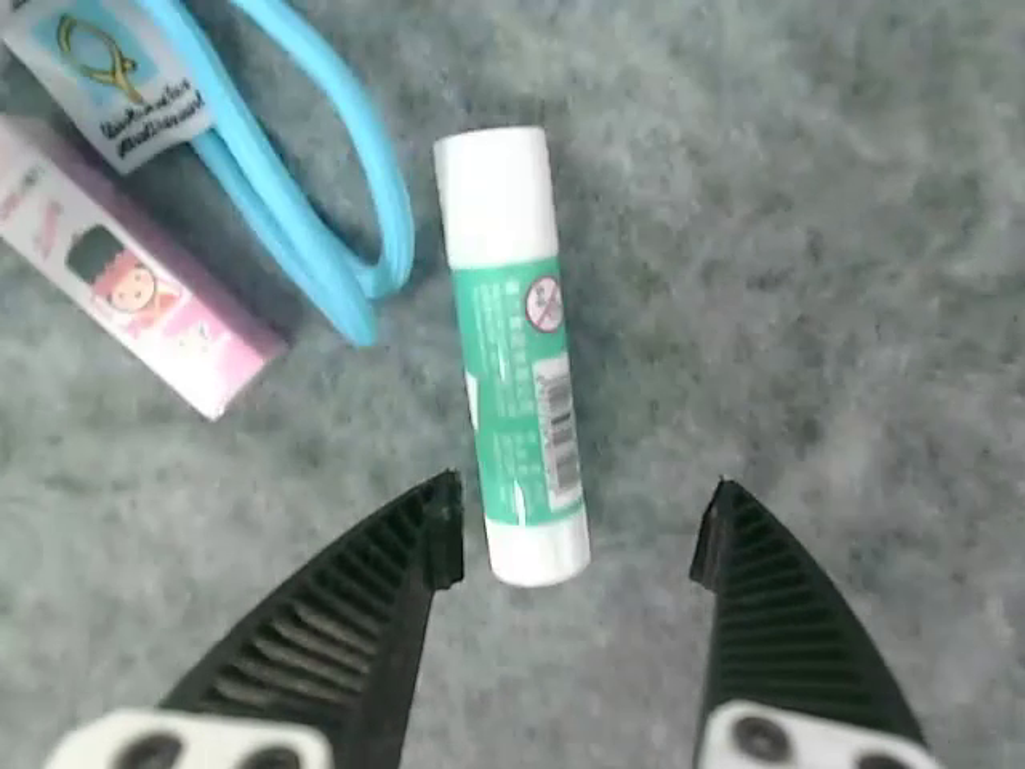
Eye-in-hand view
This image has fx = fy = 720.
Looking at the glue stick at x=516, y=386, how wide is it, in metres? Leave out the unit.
0.020
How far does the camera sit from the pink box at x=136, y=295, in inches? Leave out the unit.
5.2
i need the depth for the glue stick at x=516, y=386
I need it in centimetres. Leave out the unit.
13.4
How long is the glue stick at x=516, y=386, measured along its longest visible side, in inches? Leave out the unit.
3.4
